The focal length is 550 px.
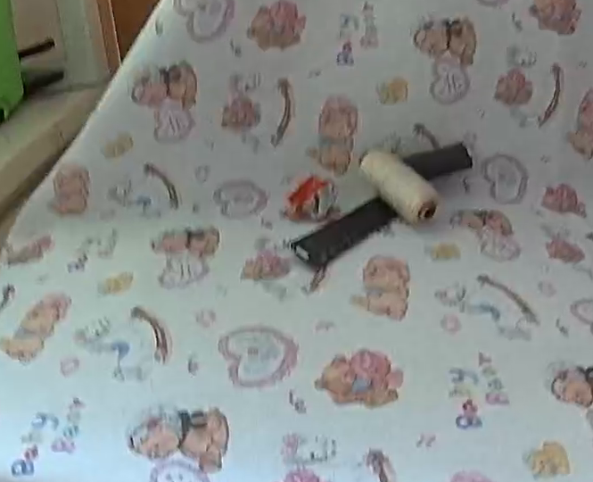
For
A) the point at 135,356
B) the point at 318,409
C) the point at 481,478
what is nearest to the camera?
the point at 481,478

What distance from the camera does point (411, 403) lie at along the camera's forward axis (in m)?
0.20

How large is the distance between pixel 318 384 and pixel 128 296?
0.11m

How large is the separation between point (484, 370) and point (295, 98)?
7.77 inches

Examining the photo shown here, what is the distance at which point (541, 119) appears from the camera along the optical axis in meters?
0.32

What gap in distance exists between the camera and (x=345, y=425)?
7.42 inches

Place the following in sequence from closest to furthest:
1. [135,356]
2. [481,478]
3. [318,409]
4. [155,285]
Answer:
[481,478], [318,409], [135,356], [155,285]

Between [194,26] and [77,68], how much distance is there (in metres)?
0.27

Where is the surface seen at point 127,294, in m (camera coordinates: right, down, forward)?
(-0.081, 0.024, 0.256)

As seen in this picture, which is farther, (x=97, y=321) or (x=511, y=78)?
(x=511, y=78)

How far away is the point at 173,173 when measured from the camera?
33.8 cm

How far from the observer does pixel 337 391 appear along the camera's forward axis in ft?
0.66

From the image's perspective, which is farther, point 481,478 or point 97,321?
point 97,321

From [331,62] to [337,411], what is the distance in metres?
0.21

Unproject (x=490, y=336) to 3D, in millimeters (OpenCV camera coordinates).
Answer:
(85, 39, 227)

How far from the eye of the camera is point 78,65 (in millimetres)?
495

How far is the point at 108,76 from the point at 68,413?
1.364ft

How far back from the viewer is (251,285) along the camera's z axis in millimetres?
259

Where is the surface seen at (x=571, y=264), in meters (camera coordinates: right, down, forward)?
(0.150, 0.005, 0.275)

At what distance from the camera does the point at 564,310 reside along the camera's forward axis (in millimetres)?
243

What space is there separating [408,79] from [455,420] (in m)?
0.21

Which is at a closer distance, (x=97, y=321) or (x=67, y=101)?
(x=97, y=321)

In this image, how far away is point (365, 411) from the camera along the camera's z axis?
0.636 feet
